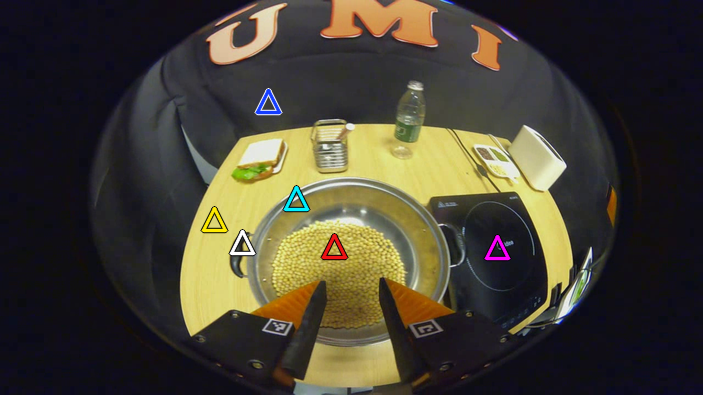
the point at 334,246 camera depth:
28 cm
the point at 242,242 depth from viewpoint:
24 cm
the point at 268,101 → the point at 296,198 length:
46 cm
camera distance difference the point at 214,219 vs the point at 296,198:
6 cm
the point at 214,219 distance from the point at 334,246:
31 cm
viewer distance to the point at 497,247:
21 cm
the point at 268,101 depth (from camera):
46 cm
